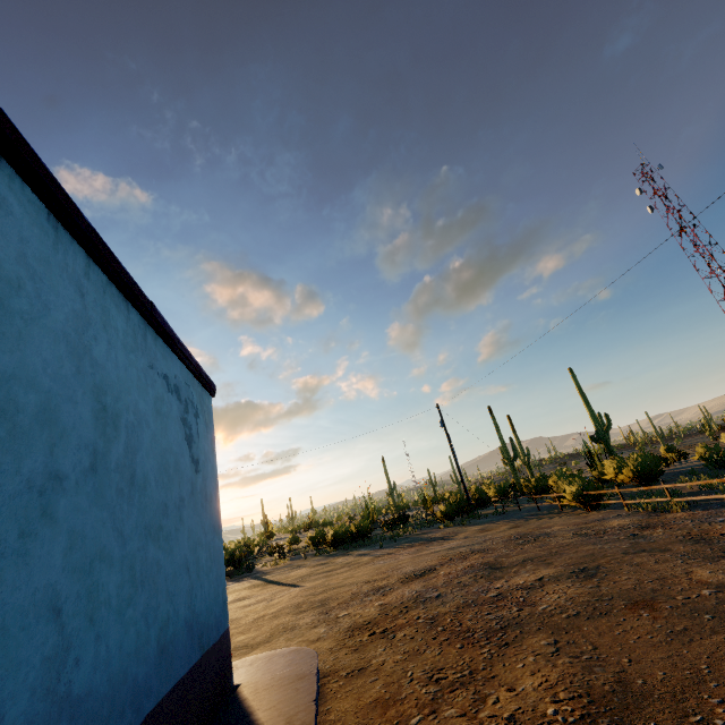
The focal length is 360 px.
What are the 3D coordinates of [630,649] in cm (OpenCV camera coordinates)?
(286, 307, 387)

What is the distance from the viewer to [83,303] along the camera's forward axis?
3299 millimetres

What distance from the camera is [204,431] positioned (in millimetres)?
6461

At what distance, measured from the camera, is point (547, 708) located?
10.6ft

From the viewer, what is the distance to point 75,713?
236cm

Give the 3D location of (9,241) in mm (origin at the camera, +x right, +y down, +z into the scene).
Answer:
(-2447, -837, 2514)

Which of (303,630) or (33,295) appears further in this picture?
(303,630)

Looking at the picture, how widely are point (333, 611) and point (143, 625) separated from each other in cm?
666

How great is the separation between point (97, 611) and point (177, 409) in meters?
2.87

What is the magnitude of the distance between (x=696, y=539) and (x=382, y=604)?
6.90m

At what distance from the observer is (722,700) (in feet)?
9.25

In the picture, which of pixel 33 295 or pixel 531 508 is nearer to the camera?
pixel 33 295

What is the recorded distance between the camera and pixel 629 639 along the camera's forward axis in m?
4.08

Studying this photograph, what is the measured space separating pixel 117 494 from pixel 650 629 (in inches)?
232

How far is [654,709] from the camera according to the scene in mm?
2904

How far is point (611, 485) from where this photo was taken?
2345 centimetres

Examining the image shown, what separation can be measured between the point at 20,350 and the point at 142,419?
1.79 meters

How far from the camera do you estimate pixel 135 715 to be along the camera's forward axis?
2988mm

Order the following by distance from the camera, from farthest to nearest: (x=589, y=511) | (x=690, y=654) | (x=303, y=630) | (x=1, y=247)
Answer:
(x=589, y=511), (x=303, y=630), (x=690, y=654), (x=1, y=247)

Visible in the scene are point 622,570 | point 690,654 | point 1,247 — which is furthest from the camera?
point 622,570

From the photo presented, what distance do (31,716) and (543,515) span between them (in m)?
21.4

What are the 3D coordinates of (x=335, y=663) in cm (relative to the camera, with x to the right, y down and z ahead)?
(-41, 460, 555)

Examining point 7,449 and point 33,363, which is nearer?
point 7,449
